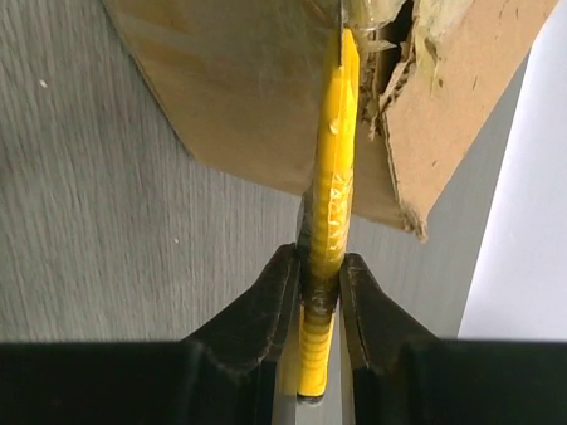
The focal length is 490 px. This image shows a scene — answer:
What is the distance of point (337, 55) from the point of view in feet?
0.343

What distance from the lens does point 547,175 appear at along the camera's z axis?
2.286 ft

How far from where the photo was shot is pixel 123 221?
0.685 feet

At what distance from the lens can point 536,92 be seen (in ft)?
2.196

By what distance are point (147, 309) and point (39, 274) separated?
6.0 centimetres

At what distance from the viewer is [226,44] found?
14.3 centimetres

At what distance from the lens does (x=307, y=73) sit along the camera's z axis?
0.131 meters

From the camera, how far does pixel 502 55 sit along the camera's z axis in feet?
0.640

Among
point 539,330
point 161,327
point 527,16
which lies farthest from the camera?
point 539,330

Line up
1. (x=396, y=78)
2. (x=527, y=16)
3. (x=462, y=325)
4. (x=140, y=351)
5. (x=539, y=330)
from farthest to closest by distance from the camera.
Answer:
(x=462, y=325)
(x=539, y=330)
(x=527, y=16)
(x=396, y=78)
(x=140, y=351)

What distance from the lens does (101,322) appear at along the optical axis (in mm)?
218

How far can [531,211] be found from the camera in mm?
730

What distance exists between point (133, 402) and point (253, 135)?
0.148 metres

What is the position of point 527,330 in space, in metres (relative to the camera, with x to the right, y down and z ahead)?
(0.412, 0.199, 0.797)

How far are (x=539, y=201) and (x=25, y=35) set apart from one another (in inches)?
28.83

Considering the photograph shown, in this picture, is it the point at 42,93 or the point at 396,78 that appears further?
the point at 42,93

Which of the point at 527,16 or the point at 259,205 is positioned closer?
the point at 527,16

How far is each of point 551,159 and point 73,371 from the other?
0.773m

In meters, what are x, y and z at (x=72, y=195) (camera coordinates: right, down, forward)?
(-0.077, -0.006, 0.187)

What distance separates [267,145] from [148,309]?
10.9 cm

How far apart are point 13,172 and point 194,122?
0.064 meters

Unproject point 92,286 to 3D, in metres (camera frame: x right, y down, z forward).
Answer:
(-0.077, 0.030, 0.208)

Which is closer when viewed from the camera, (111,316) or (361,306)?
(361,306)
